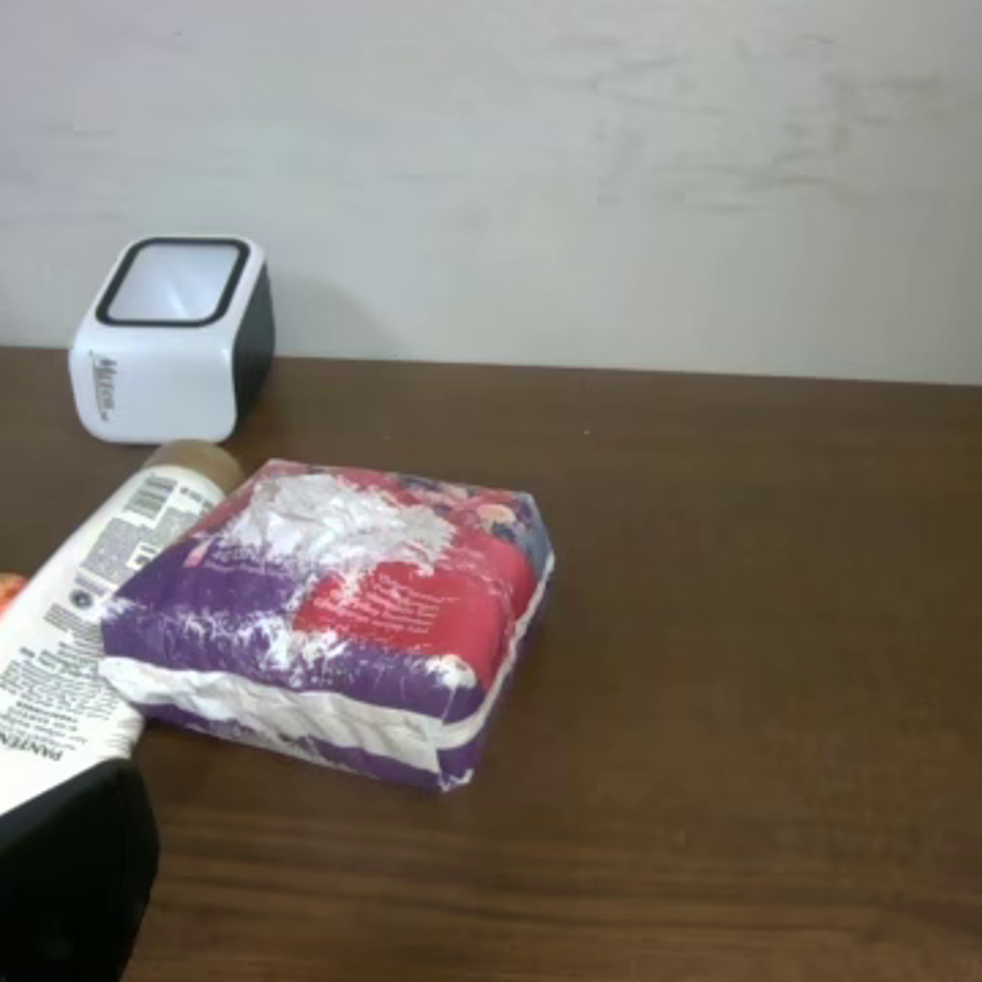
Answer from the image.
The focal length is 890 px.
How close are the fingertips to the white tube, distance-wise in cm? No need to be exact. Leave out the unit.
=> 26
